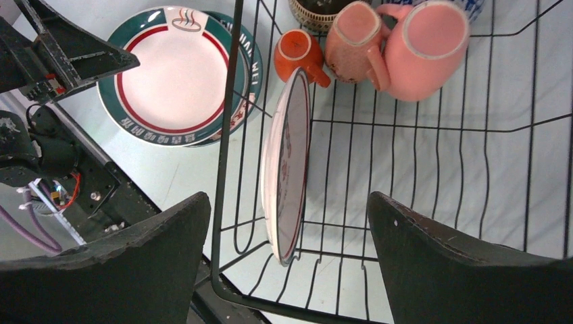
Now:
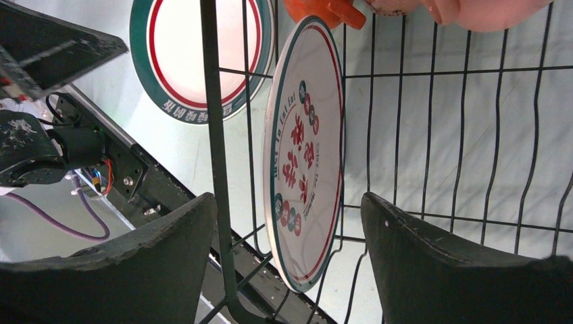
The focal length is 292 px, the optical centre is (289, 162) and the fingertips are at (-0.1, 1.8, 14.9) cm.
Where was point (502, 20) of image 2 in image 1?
[415, 94]
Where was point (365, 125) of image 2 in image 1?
[324, 158]
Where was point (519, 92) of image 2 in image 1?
[427, 143]
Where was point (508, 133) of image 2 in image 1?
[421, 172]
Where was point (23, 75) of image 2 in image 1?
[70, 66]
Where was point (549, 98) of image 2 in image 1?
[444, 149]
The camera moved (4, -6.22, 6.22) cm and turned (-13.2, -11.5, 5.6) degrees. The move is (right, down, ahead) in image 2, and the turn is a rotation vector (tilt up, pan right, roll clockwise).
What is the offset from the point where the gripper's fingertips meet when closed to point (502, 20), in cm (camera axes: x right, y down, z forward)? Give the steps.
Same point in image 1: (415, 94)
Lens distortion: small
Corrected for the turn = (415, 94) rotated by (13.2, 11.5, -5.6) degrees = (497, -15)
Shift in y = -15 - 20 = -35 px
Pixels from centre = -15 - 162 = -177 px
Depth = (focal length × move down - pixels from centre × move ahead) / shift = (292 × (-6.22) - (-177) × 6.22) / (-35) = (-1816.24 - (-1100.94)) / (-35) = -715.3 / (-35) = 20.4 cm
Right of the camera ≈ 15.2 cm
Down from the camera ≈ -10.1 cm
Offset = (right, down, depth) - fingertips = (15.2, -10.1, 20.4) - (-0.1, 1.8, 14.9) = (15.3, -11.9, 5.5) cm
If I closed now, would that point be between the fingertips? no
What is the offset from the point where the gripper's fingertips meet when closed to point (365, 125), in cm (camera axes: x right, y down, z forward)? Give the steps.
Same point in image 1: (324, 158)
Lens distortion: small
Corrected for the turn = (324, 158) rotated by (13.2, 11.5, -5.6) degrees = (384, 81)
Shift in y = 81 - 125 = -44 px
Pixels from centre = 81 - 162 = -81 px
Depth = (focal length × move down - pixels from centre × move ahead) / shift = (292 × (-6.22) - (-81) × 6.22) / (-44) = (-1816.24 - (-503.82)) / (-44) = -1312.42 / (-44) = 29.8 cm
Right of the camera = (x - centre x) × depth / focal length = (365 - 289) × 29.8 / 292 = 7.8 cm
Down from the camera = (y - centre y) × depth / focal length = (125 - 162) × 29.8 / 292 = -3.8 cm
Offset = (right, down, depth) - fingertips = (7.8, -3.8, 29.8) - (-0.1, 1.8, 14.9) = (7.9, -5.6, 14.9) cm
If I closed now, would that point be between the fingertips? no
